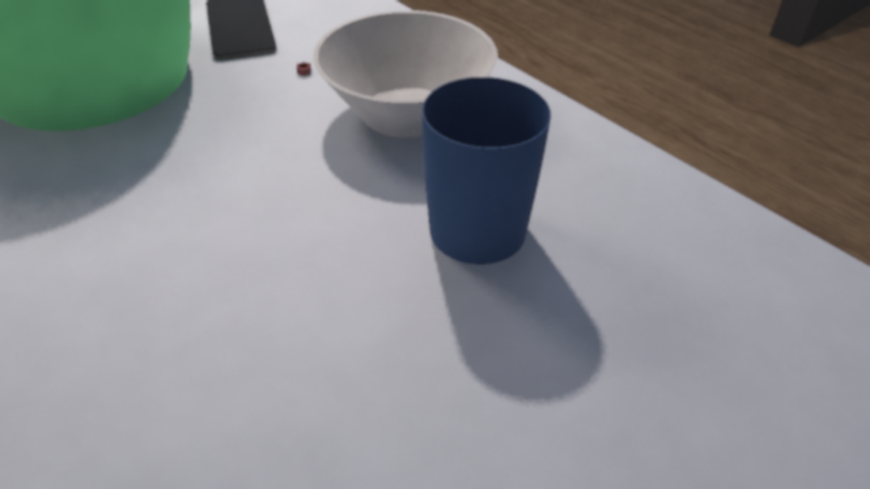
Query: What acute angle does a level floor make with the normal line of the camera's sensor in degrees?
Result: 44
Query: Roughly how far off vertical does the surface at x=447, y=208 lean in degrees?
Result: 3
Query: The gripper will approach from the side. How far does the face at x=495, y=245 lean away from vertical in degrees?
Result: 4
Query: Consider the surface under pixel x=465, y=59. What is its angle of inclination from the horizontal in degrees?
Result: 57
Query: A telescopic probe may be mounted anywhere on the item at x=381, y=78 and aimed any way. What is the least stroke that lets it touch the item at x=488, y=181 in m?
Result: 0.027
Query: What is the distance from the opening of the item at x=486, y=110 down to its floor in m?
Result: 0.115
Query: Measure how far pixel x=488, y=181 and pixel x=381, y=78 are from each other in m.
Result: 0.295
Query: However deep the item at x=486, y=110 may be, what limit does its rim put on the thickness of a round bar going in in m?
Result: 0.093
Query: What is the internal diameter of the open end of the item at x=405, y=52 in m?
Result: 0.169
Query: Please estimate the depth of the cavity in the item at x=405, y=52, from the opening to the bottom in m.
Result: 0.065
